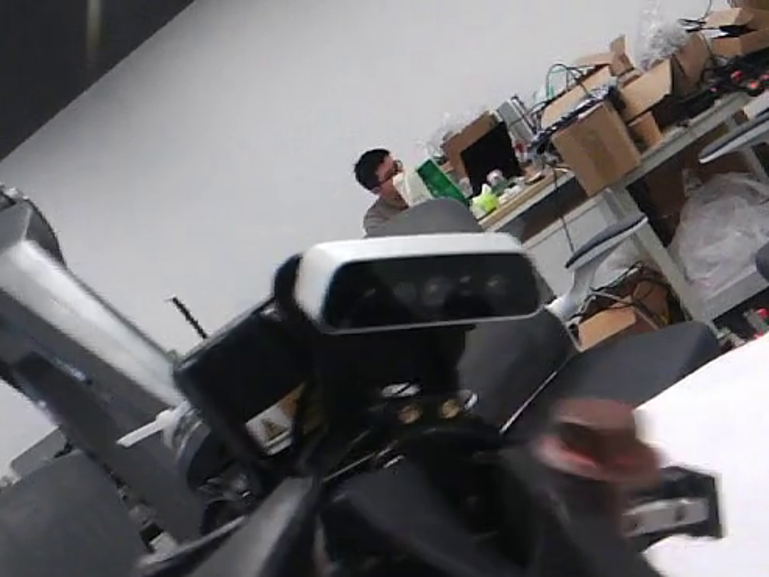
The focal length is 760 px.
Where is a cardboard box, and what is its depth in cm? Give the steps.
Location: (595, 147)
Endpoints: (578, 118), (618, 178)
Apparent span = sqrt((618 - 578)**2 + (178 - 118)**2) = 72 px
Actual span ~ 21.7 cm
Distance from the camera = focal length * actual span / apparent span = 760 * 21.7 / 72 = 229.1 cm
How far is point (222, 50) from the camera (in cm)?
363.7
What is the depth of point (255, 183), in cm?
377.3
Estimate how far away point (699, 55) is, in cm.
234.9
